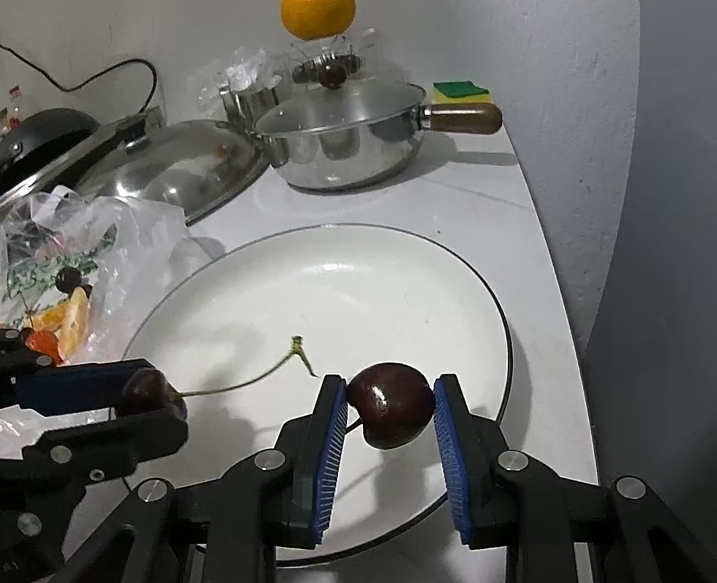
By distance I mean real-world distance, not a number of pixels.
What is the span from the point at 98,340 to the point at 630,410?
1.753 feet

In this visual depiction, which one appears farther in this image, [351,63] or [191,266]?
[351,63]

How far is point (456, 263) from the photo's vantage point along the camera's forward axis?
0.618 ft

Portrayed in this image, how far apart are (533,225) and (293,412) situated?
20.5 cm

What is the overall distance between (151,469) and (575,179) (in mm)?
705

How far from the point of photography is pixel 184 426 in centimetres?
12.4

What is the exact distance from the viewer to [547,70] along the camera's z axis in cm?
48.9

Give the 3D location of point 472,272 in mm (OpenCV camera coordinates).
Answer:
(53, -9, 180)

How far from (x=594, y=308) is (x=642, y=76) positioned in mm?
590

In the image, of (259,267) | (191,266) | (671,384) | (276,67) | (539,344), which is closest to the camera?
(539,344)

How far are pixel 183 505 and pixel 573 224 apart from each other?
29.47 inches

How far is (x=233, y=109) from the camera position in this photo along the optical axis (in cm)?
52.1

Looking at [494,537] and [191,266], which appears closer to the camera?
[494,537]

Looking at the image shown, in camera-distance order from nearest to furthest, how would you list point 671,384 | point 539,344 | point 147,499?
point 147,499 < point 539,344 < point 671,384

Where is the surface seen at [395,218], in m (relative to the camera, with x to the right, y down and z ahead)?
(0.028, -0.056, 0.298)

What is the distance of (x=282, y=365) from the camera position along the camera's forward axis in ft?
0.639

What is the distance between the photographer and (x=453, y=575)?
111 mm

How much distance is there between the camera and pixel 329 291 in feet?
0.745

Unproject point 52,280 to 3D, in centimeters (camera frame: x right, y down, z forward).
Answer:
(-32.8, -0.9, 32.8)

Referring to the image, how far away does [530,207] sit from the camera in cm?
27.9

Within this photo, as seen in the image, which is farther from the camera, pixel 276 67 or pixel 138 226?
pixel 276 67

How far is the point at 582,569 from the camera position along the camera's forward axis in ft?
0.318

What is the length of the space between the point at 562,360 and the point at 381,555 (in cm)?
12.2
